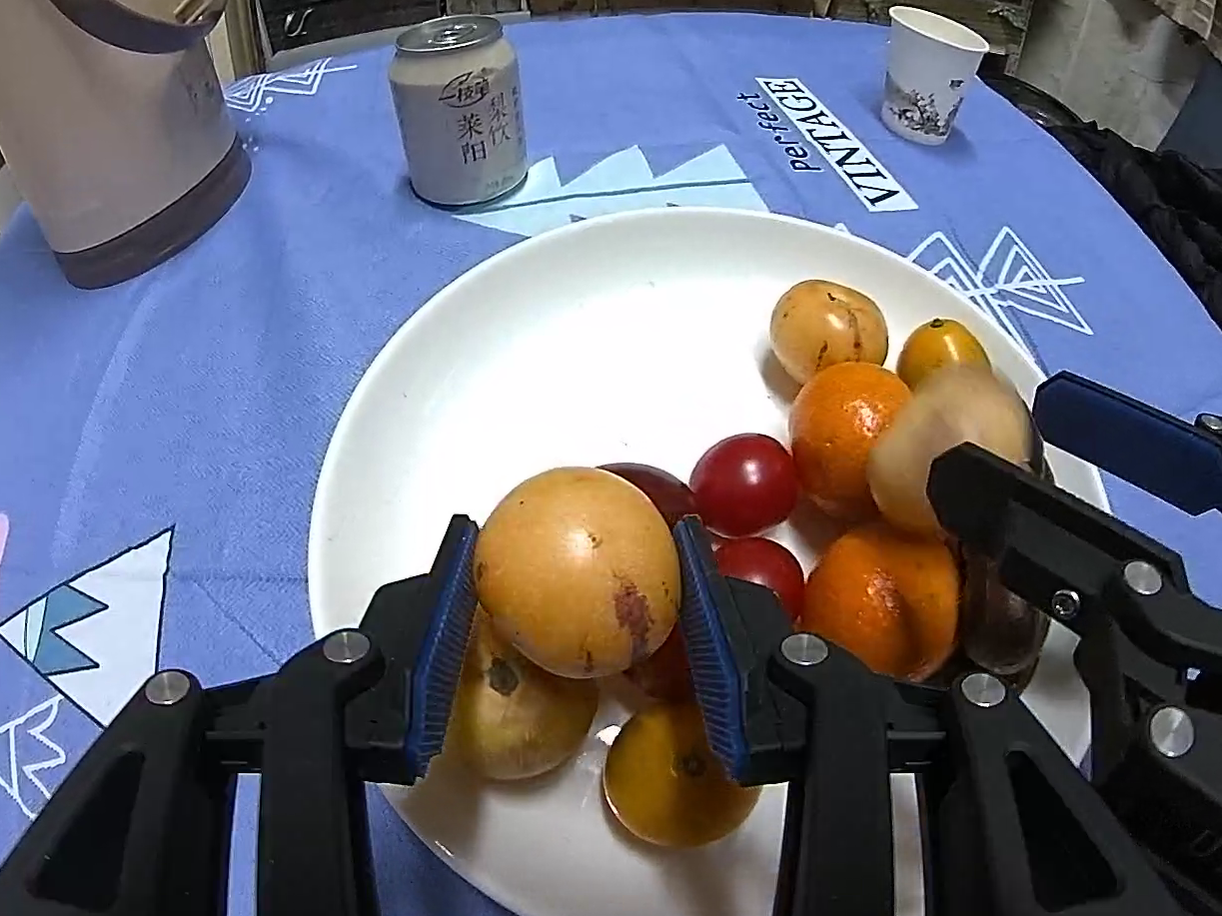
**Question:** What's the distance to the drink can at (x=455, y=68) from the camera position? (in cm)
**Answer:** 25.3

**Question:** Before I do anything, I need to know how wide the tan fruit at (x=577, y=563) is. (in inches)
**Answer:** 1.4

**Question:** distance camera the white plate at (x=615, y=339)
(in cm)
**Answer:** 23.3

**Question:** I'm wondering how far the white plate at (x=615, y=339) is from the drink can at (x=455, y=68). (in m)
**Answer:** 0.147

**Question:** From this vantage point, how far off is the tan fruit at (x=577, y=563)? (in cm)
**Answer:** 9.9

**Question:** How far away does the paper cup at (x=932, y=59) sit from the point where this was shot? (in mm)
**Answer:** 308

